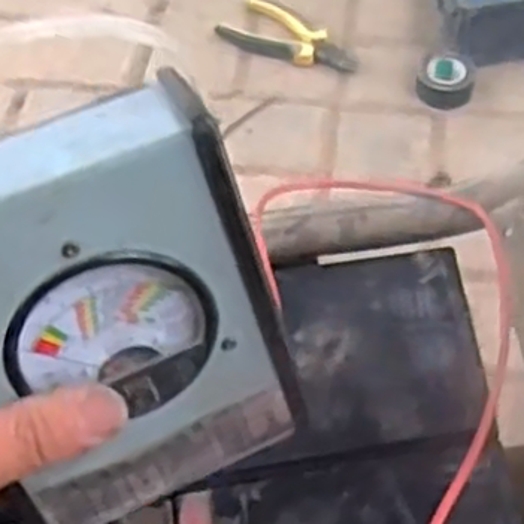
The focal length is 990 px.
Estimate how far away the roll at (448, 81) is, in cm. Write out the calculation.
Edge pixels: (415, 81), (475, 81)
Real size ~ 5.7 cm
Size in pixels = 475 - 415 = 60 px
Distance from the camera = focal length * real size / size in pixels = 990 * 5.7 / 60 = 94.0 cm
